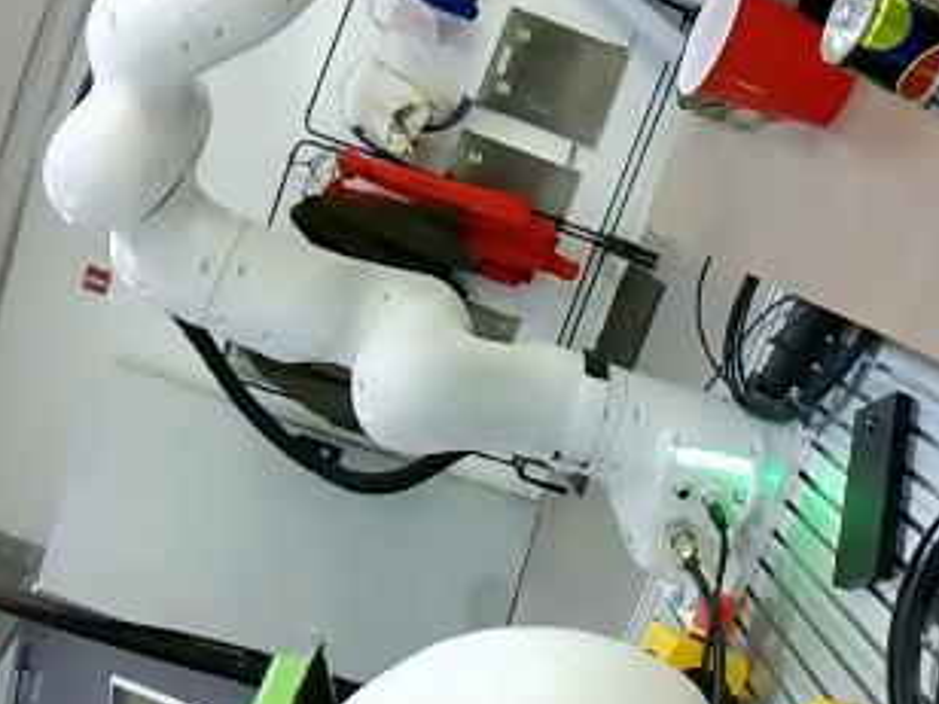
Order the red cup and the can at (903, 41) by distance to the camera: which is closest?
can
how wide the red cup is (centimetres)? Number only.
8.0
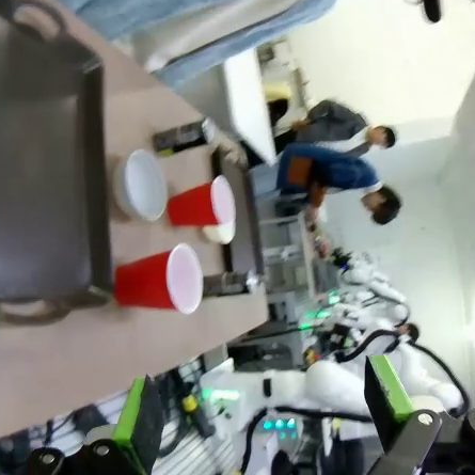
Order the white bowl at (141, 191) and the tray at (15, 212) by distance to the camera: which is closest?
tray
